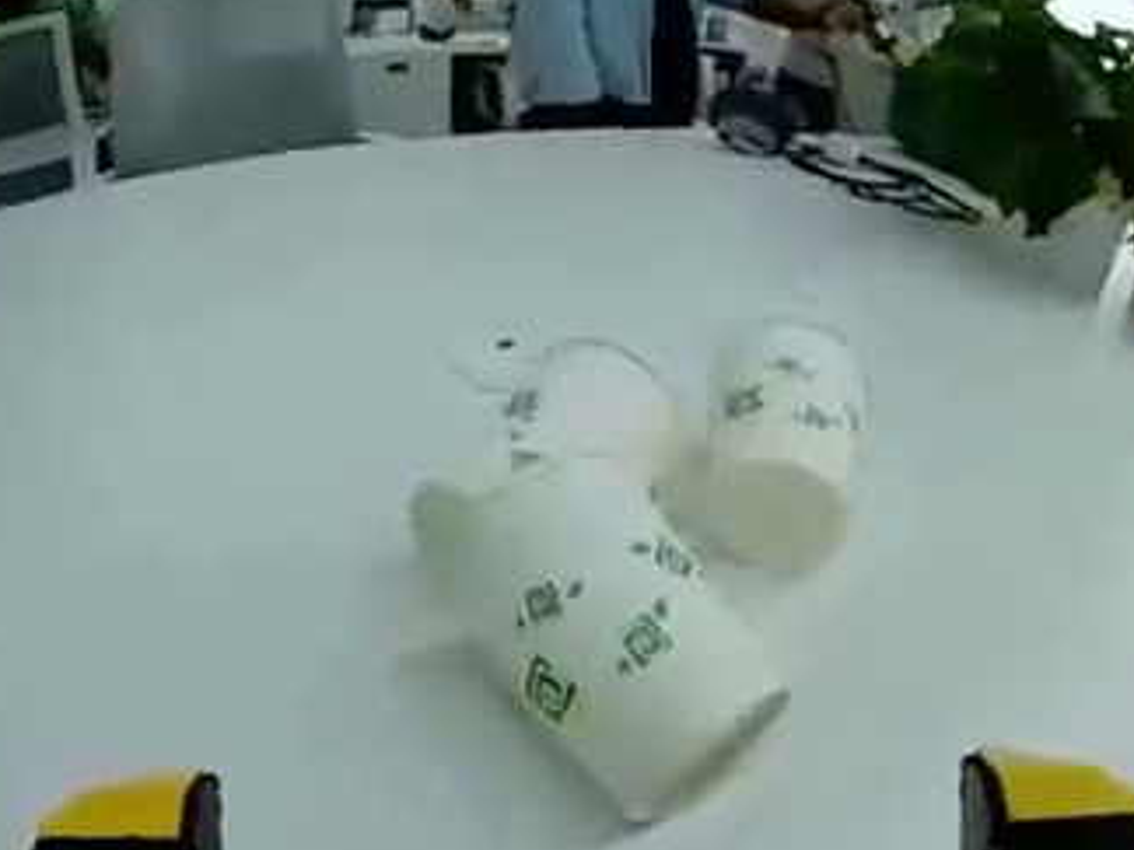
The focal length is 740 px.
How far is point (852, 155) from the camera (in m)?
0.959
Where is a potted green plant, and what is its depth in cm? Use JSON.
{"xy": [1051, 117], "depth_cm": 52.7}
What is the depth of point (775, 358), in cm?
28.5
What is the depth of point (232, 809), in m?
0.169
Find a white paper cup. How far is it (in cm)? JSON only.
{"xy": [593, 613], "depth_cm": 17.5}
